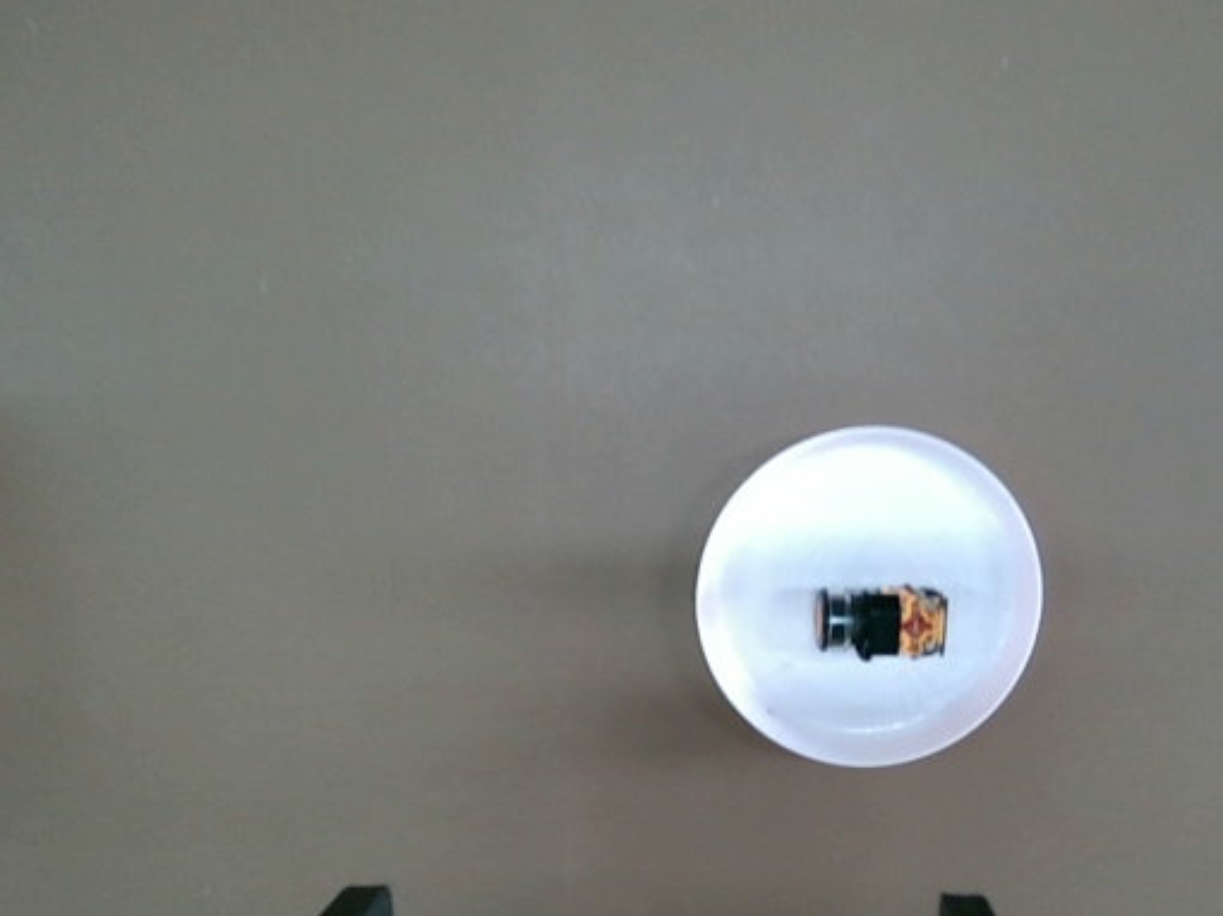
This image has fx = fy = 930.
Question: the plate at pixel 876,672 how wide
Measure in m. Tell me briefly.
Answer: It's about 0.185m across.

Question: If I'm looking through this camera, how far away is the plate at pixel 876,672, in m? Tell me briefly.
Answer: The plate at pixel 876,672 sits about 0.517m away.

